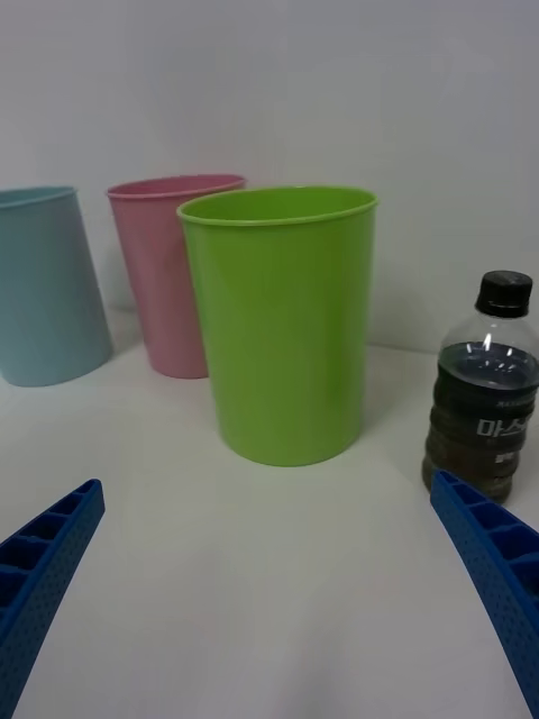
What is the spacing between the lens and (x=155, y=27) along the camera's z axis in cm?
51.3

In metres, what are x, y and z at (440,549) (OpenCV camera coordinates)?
(0.127, 0.135, 0.316)

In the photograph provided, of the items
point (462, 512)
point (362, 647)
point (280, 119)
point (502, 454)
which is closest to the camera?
point (462, 512)

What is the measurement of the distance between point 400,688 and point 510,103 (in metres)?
0.493

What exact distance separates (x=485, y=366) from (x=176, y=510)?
260mm

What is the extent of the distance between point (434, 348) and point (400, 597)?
35.9 centimetres

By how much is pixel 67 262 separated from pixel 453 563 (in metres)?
0.503

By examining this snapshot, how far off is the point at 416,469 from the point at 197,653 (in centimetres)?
23.0

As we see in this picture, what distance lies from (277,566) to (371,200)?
11.31 inches

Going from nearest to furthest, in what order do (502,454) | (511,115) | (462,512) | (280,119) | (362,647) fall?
(462,512) → (362,647) → (502,454) → (511,115) → (280,119)

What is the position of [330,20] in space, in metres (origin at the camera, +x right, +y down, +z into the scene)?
(0.067, -0.348, 0.444)

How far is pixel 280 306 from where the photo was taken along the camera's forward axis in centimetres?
32.1

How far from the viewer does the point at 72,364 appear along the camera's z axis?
564mm

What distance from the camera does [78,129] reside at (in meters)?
0.623

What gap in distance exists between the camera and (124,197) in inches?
17.70

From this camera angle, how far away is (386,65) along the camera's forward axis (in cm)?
44.3

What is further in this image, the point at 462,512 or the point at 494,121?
the point at 494,121

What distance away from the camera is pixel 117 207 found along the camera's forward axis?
0.463m

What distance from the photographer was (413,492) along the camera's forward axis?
0.365m

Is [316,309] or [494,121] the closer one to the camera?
[316,309]

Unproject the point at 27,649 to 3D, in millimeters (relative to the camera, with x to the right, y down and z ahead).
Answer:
(-49, 60, 91)

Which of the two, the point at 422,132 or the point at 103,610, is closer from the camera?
the point at 103,610

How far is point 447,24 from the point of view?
1.344 feet
